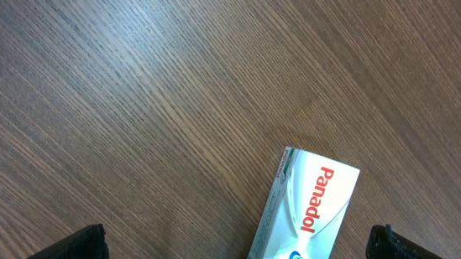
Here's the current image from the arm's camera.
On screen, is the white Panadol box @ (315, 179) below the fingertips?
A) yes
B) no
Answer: B
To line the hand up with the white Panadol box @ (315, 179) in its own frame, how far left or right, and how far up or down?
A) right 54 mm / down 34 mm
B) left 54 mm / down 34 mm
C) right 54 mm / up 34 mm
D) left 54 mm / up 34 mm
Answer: A
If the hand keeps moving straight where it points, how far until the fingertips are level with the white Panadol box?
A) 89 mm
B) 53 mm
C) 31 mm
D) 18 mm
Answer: A
